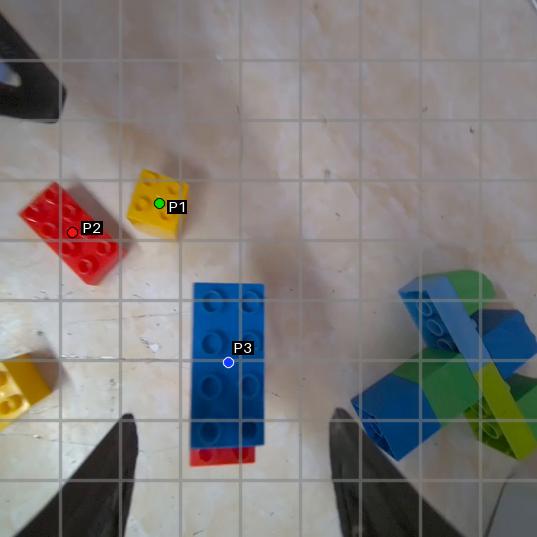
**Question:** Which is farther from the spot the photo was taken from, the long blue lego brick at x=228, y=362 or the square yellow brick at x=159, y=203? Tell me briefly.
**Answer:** The square yellow brick, I'd say.

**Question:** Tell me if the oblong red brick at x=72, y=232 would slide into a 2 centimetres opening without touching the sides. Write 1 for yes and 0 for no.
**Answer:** 0

